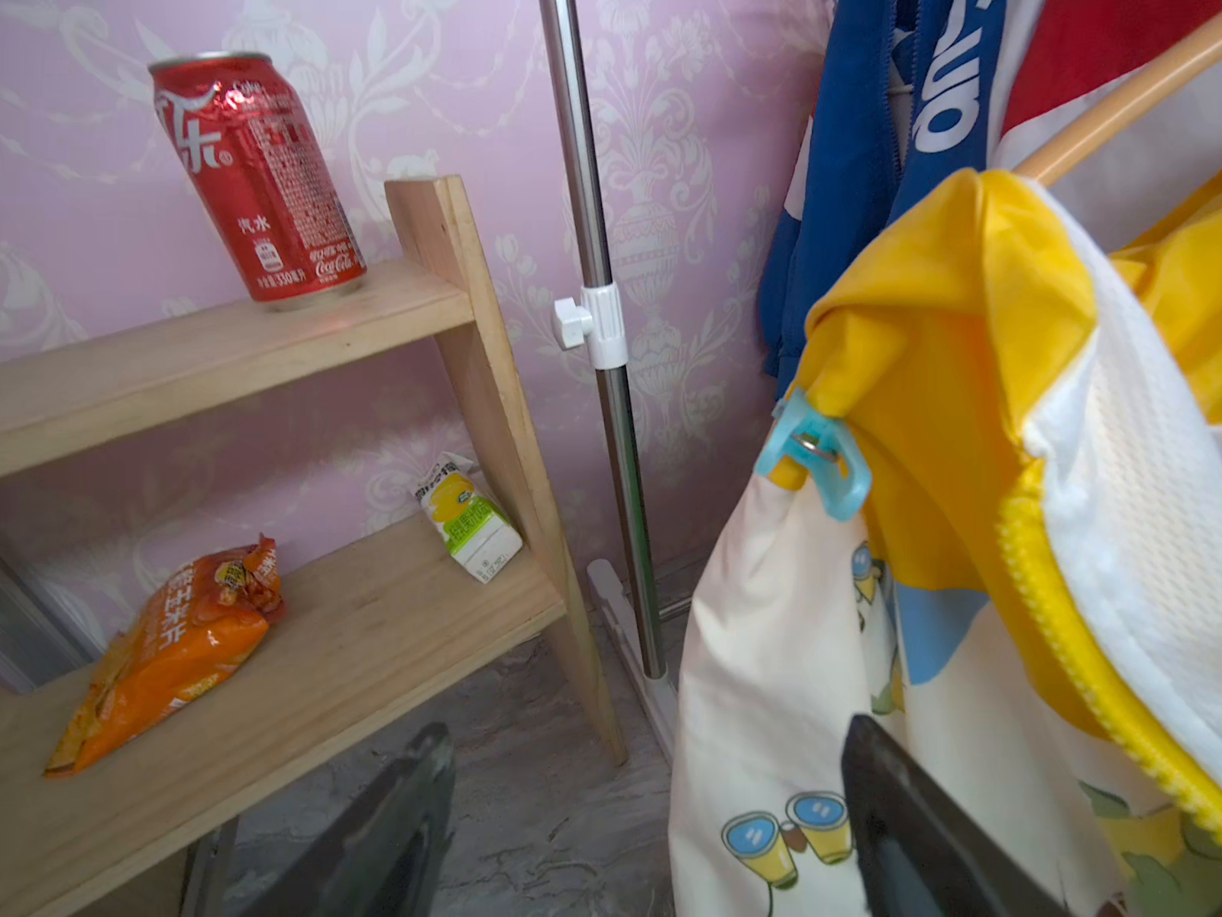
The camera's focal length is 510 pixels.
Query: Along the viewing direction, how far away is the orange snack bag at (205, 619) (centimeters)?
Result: Approximately 34.2cm.
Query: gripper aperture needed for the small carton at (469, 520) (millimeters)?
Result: About 45mm, judging by the image.
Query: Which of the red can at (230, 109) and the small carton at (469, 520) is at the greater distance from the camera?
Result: The small carton, by depth.
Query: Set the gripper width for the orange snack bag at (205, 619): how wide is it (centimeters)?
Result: I'd put it at 6.6cm.
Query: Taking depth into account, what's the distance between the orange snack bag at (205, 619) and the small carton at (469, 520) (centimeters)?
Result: Close to 17.5cm.
